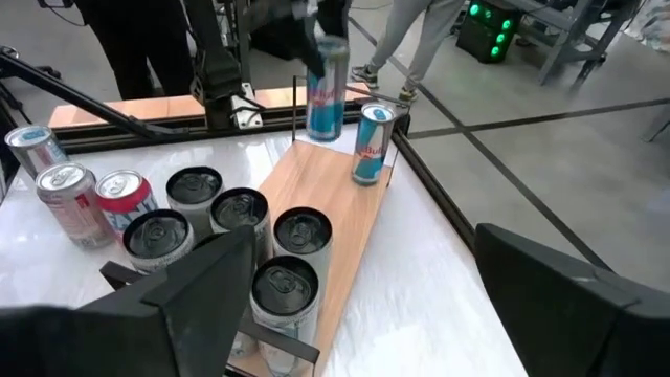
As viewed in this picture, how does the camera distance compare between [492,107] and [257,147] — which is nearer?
[257,147]

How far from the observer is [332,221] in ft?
1.728

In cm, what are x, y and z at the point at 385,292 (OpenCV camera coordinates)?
(7.4, 15.7, 49.7)

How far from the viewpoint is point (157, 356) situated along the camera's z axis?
60 mm

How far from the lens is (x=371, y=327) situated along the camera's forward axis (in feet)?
1.500

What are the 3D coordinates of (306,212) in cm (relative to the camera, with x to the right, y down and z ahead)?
(-2.8, 2.5, 32.6)

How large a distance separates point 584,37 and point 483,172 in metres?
2.406

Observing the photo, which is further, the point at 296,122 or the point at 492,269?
the point at 296,122

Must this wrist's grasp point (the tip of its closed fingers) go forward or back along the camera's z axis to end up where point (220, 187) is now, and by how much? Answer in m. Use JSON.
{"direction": "forward", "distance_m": 0.228}

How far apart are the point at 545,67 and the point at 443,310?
135.61 inches

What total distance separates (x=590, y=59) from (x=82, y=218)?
4.182 meters

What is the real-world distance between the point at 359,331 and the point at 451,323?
5.19 inches

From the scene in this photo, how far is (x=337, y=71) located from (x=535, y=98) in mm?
3045

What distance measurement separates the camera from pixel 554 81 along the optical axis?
3.159m

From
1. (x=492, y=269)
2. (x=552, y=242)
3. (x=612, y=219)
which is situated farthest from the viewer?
(x=612, y=219)

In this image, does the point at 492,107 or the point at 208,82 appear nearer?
the point at 208,82

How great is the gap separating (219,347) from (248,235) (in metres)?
0.031

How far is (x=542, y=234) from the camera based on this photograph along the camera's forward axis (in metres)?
1.748

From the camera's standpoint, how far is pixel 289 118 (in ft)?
2.552

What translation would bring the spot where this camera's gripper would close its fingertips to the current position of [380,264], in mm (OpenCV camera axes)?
(61, 105, 424)

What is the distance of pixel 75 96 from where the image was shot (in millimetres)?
563

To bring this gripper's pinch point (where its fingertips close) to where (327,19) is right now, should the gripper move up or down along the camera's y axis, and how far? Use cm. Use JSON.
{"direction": "up", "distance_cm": 22.8}

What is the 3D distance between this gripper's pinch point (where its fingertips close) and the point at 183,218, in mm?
242

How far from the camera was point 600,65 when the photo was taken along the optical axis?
3.493 m

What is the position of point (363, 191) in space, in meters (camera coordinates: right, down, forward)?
(0.049, 0.009, 0.581)

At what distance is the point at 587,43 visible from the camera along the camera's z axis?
10.953ft

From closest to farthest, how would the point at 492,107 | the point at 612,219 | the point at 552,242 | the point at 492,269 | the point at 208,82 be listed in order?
the point at 492,269, the point at 208,82, the point at 552,242, the point at 612,219, the point at 492,107
